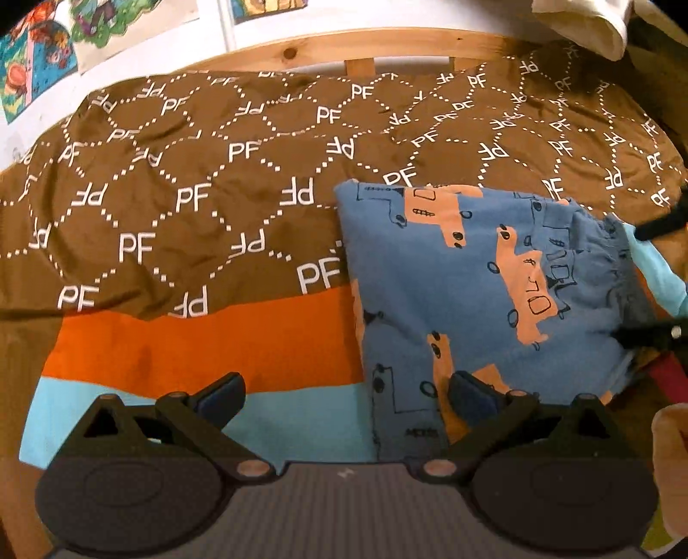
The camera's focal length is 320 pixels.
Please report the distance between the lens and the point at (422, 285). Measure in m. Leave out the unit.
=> 0.180
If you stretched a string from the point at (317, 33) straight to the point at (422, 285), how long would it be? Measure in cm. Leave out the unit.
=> 46.1
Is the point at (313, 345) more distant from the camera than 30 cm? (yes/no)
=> No.
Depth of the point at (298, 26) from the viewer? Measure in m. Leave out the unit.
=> 0.391
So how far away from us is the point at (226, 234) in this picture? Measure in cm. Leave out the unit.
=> 25.9
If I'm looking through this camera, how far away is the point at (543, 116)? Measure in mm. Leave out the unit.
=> 320
